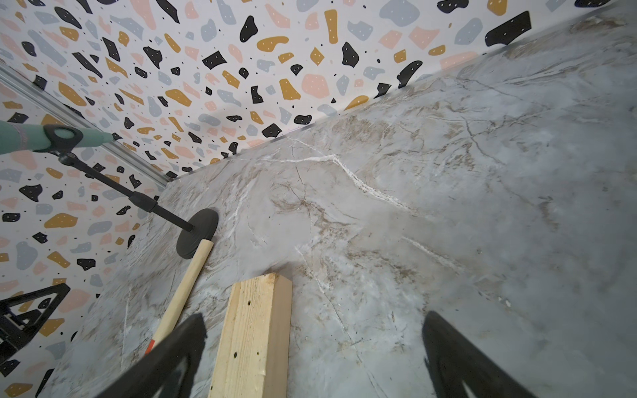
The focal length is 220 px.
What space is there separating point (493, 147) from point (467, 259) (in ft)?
0.464

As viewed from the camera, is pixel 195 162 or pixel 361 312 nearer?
pixel 361 312

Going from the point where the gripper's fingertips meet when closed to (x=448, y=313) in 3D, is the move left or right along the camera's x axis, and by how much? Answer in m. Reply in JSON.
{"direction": "right", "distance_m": 0.128}

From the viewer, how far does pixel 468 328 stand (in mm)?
199

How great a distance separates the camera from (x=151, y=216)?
0.735 meters

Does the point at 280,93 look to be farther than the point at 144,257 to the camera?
No

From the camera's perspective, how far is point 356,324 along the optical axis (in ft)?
0.811

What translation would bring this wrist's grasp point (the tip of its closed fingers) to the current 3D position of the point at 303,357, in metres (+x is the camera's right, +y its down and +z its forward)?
(-0.012, 0.121, 0.162)

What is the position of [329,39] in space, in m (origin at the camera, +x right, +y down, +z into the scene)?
(0.030, -0.276, 0.419)

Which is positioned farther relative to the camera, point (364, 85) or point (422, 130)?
point (364, 85)

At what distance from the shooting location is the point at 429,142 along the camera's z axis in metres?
0.328

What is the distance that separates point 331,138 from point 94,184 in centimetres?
77.0

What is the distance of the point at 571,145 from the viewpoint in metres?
0.235

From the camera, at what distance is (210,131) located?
648 mm

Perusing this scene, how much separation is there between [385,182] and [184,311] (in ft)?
1.342

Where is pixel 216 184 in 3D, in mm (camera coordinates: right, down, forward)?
(-265, -33, 612)

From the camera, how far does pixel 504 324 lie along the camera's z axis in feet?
0.622

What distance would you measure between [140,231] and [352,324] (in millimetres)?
765

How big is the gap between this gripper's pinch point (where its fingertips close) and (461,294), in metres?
0.189

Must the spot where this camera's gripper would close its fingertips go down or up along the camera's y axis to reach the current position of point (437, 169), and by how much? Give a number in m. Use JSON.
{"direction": "up", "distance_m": 0.085}

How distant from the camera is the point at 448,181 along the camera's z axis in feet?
0.923

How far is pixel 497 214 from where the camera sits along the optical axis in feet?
0.772

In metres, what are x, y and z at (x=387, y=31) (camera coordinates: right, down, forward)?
(0.130, -0.272, 0.392)

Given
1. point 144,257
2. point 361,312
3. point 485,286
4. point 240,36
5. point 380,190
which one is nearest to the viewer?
point 485,286

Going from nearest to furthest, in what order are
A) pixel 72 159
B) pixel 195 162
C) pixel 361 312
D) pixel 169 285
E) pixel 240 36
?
pixel 361 312 → pixel 72 159 → pixel 240 36 → pixel 169 285 → pixel 195 162

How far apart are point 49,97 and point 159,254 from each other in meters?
0.531

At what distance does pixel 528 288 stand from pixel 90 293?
98.1cm
